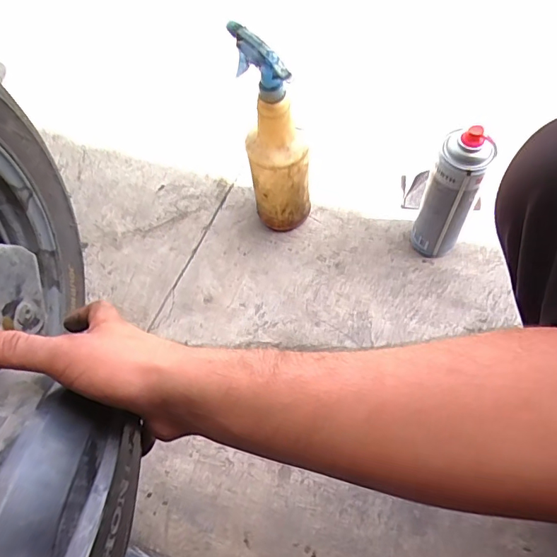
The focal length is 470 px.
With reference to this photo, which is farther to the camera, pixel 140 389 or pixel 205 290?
pixel 205 290

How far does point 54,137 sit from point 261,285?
0.468 m

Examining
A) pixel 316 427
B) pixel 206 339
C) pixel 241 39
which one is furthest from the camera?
pixel 206 339

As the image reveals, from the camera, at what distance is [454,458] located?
230 mm

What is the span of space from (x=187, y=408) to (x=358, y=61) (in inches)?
16.49

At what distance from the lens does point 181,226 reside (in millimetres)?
732

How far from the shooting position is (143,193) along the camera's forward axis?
2.502 ft

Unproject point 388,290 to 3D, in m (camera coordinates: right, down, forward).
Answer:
(0.156, 0.017, 0.664)

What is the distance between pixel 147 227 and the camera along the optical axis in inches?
29.01

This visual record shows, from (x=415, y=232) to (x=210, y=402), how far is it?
493 millimetres

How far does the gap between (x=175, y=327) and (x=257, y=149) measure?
0.269 meters

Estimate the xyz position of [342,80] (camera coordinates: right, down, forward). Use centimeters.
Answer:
(7.8, -24.2, 57.2)

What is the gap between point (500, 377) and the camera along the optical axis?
0.233 metres

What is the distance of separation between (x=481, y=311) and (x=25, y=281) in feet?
1.802

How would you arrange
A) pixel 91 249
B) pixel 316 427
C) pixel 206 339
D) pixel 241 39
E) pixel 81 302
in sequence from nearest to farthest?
pixel 316 427 < pixel 241 39 < pixel 81 302 < pixel 206 339 < pixel 91 249

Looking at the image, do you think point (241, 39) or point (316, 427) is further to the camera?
point (241, 39)

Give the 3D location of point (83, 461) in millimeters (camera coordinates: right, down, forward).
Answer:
(-119, 112, 286)

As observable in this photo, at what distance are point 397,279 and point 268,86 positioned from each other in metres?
0.323

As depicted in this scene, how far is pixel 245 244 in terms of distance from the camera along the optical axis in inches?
28.02

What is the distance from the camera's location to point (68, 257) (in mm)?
548

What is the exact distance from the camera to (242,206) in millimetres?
740

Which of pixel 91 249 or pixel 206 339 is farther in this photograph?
pixel 91 249

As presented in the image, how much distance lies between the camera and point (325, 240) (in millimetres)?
711
